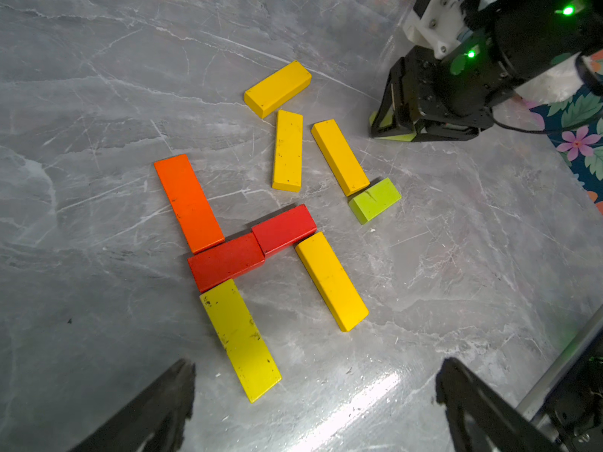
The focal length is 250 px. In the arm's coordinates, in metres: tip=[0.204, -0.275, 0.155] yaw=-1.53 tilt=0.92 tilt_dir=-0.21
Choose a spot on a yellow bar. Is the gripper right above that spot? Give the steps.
Yellow bar: at (241, 340)
Going straight down, the gripper lands at: (273, 357)
Gap right in the image: about -0.027 m
Gap up in the image: about 0.013 m
Image right, in the arm's axes = (cos(yaw), sin(yaw)) = (cos(-1.53), sin(-1.53)) = (0.041, -0.999)
Image up, in the arm's axes = (-sin(yaw), cos(yaw)) = (0.999, 0.041)
Move = gap right * image right + gap up * image up = -0.027 * (0.041, -0.999) + 0.013 * (0.999, 0.041) = (0.012, 0.028) m
Target = tip + move = (0.204, -0.275) + (0.012, 0.028) = (0.216, -0.247) m
Distance to move = sqrt(0.012^2 + 0.028^2) = 0.030 m
Lined up (within 0.02 m)? 0.030 >= 0.02, so no
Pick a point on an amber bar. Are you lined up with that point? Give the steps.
Amber bar: at (331, 280)
Going straight down, the gripper lands at: (273, 357)
Gap right in the image: about 0.051 m
Gap up in the image: about 0.063 m
Image right, in the arm's axes = (cos(yaw), sin(yaw)) = (cos(-1.53), sin(-1.53)) = (0.041, -0.999)
Image up, in the arm's axes = (-sin(yaw), cos(yaw)) = (0.999, 0.041)
Move = gap right * image right + gap up * image up = 0.051 * (0.041, -0.999) + 0.063 * (0.999, 0.041) = (0.065, -0.048) m
Target = tip + move = (0.204, -0.275) + (0.065, -0.048) = (0.269, -0.323) m
Distance to move = sqrt(0.065^2 + (-0.048)^2) = 0.081 m
Lined up (within 0.02 m)? 0.081 >= 0.02, so no
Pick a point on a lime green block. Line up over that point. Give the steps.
Lime green block: at (374, 200)
Going straight down, the gripper lands at: (273, 357)
Gap right in the image: about 0.104 m
Gap up in the image: about 0.153 m
Image right, in the arm's axes = (cos(yaw), sin(yaw)) = (cos(-1.53), sin(-1.53)) = (0.041, -0.999)
Image up, in the arm's axes = (-sin(yaw), cos(yaw)) = (0.999, 0.041)
Move = gap right * image right + gap up * image up = 0.104 * (0.041, -0.999) + 0.153 * (0.999, 0.041) = (0.157, -0.098) m
Target = tip + move = (0.204, -0.275) + (0.157, -0.098) = (0.361, -0.373) m
Distance to move = sqrt(0.157^2 + (-0.098)^2) = 0.185 m
Lined up before moving (within 0.02 m)? 0.185 >= 0.02, so no
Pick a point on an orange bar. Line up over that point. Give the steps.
Orange bar: at (188, 203)
Going straight down, the gripper lands at: (273, 357)
Gap right in the image: about -0.086 m
Gap up in the image: about 0.119 m
Image right, in the arm's axes = (cos(yaw), sin(yaw)) = (cos(-1.53), sin(-1.53)) = (0.041, -0.999)
Image up, in the arm's axes = (-sin(yaw), cos(yaw)) = (0.999, 0.041)
Move = gap right * image right + gap up * image up = -0.086 * (0.041, -0.999) + 0.119 * (0.999, 0.041) = (0.115, 0.091) m
Target = tip + move = (0.204, -0.275) + (0.115, 0.091) = (0.319, -0.184) m
Distance to move = sqrt(0.115^2 + 0.091^2) = 0.147 m
Lined up before moving (within 0.02 m)? 0.147 >= 0.02, so no
